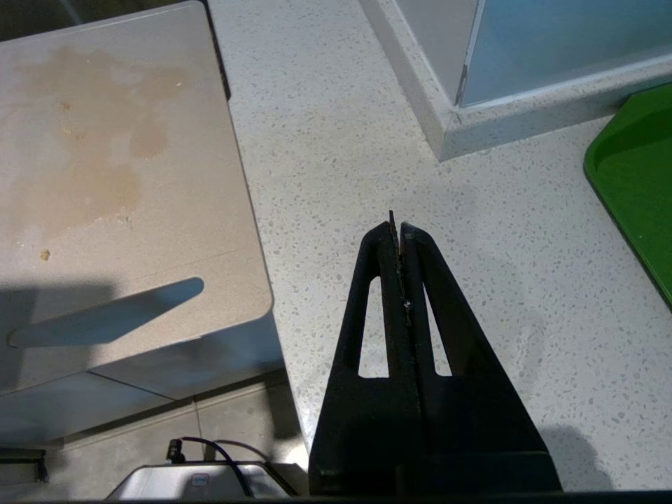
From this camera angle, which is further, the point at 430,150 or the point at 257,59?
the point at 257,59

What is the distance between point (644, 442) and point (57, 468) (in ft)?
4.105

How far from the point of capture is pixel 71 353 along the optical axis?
1.113ft

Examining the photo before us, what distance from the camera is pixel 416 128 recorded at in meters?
0.412

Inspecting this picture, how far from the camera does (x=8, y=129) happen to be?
0.435m

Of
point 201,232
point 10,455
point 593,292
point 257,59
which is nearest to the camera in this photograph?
point 593,292

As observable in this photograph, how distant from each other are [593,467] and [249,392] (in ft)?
3.175

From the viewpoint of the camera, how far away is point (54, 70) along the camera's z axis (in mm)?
466

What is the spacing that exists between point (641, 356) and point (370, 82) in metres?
0.329

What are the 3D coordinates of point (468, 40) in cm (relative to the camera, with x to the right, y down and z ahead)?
(9.6, -15.3, 32.1)

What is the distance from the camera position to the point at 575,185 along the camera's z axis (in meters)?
0.376

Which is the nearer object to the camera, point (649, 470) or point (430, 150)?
point (649, 470)

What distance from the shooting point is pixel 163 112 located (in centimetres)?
43.2

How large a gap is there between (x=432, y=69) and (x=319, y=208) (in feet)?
0.515

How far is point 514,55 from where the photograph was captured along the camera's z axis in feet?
1.124

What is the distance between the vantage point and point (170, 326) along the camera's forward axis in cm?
34.3

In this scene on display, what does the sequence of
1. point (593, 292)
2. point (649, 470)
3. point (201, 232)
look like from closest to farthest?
1. point (649, 470)
2. point (593, 292)
3. point (201, 232)

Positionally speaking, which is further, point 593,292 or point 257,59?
point 257,59

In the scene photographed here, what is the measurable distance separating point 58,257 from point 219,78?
0.220 metres

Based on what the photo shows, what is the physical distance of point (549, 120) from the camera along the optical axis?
0.394 m

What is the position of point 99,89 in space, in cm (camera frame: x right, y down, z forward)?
(-23.0, -15.9, 45.0)

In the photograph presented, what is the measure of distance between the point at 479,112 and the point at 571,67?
0.285 ft

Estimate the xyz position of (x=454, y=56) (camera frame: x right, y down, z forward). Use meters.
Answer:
(0.093, -0.153, 0.348)
